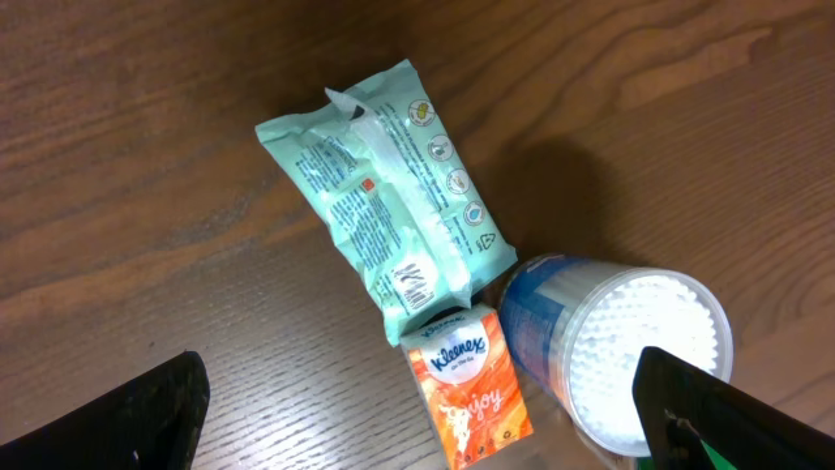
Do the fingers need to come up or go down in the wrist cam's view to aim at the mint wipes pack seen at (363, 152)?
up
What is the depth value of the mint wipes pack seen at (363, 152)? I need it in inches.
7.9
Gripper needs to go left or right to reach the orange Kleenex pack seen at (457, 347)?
right
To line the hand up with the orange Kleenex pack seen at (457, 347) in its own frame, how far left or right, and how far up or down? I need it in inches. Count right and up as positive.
0.9, -2.8
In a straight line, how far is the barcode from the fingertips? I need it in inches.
4.9
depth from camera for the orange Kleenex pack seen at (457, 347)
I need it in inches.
8.4
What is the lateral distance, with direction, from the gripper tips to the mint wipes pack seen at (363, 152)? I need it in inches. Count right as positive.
-1.0
